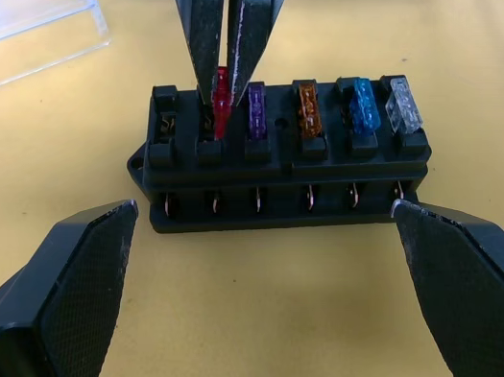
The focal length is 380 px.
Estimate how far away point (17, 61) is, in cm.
17.9
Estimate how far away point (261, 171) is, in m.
0.120
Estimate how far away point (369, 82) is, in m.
0.123
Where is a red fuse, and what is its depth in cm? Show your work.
Location: (221, 103)
Edge pixels: (221, 66), (221, 137)
Span in pixels = 137 - 66 = 71 px
True span: about 2.2 cm
Depth = focal length * true span / span in pixels = 380 * 2.2 / 71 = 11.8 cm
